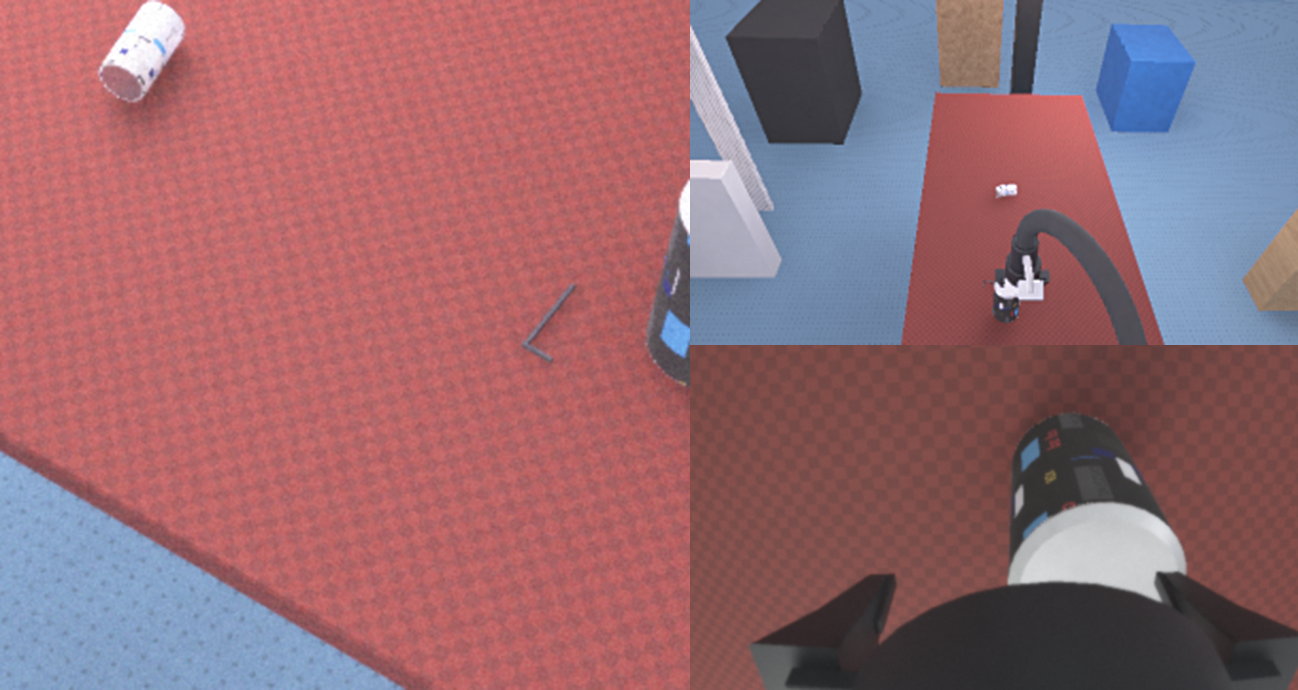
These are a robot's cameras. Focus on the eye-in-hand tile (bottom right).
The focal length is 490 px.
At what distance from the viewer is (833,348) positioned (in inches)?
9.92

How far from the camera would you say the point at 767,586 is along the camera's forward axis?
1.079ft

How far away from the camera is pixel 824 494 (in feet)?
0.963

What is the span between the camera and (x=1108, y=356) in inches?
9.79

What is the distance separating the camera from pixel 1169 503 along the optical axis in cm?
28.6

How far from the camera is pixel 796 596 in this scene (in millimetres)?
331

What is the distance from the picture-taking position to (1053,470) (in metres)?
0.195

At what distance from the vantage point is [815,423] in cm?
27.2

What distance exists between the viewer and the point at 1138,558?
6.43 inches

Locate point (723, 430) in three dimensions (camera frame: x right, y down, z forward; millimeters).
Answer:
(-170, -57, 275)
